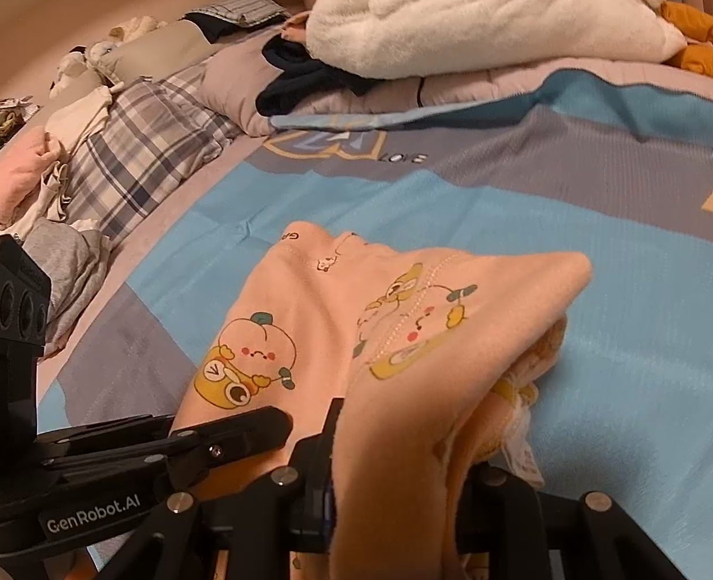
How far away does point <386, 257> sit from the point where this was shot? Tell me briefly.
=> Point <386, 257> sits 17.2 centimeters from the camera.
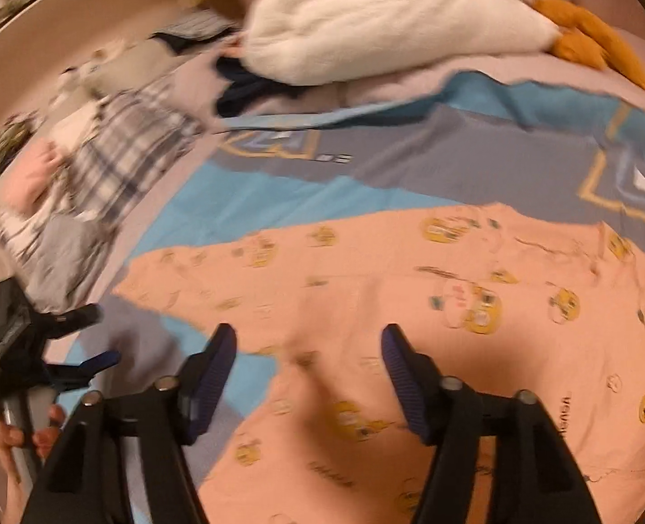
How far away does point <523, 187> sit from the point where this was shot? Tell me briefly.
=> Point <523, 187> sits 20.3 centimeters from the camera.
